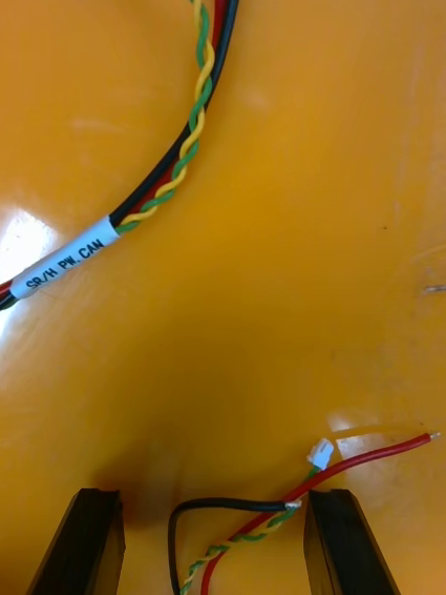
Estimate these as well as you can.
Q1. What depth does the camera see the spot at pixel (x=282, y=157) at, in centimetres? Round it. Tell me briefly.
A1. Along the camera's viewing axis, the spot at pixel (x=282, y=157) is 7 centimetres out.

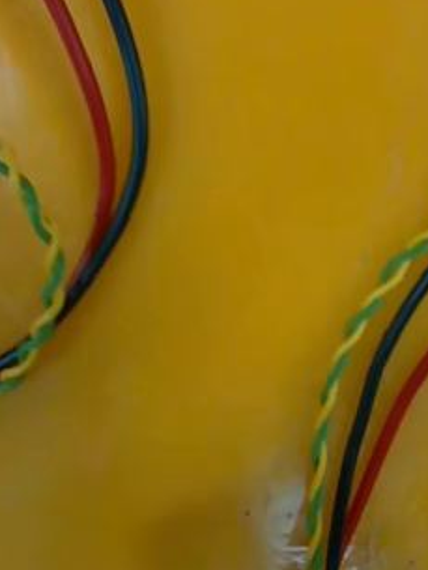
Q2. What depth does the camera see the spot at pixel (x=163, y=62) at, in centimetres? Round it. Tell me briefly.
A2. Along the camera's viewing axis, the spot at pixel (x=163, y=62) is 9 centimetres out.

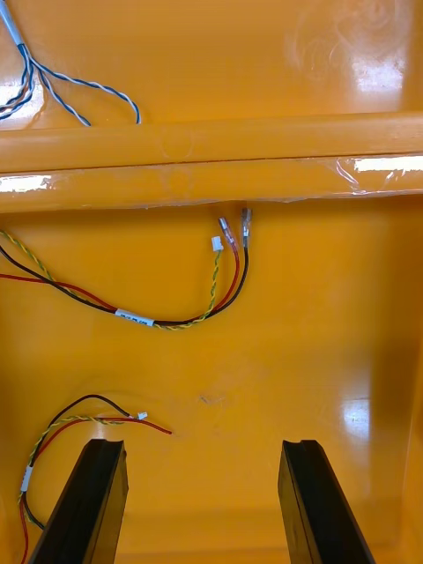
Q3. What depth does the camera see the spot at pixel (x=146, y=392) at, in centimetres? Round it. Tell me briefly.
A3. Along the camera's viewing axis, the spot at pixel (x=146, y=392) is 23 centimetres out.

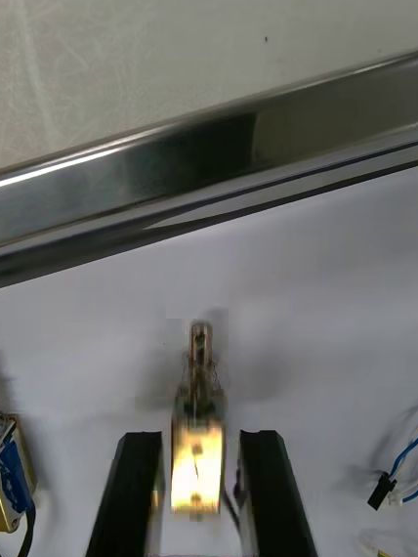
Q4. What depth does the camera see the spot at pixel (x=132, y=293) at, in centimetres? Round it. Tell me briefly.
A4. Along the camera's viewing axis, the spot at pixel (x=132, y=293) is 10 centimetres out.

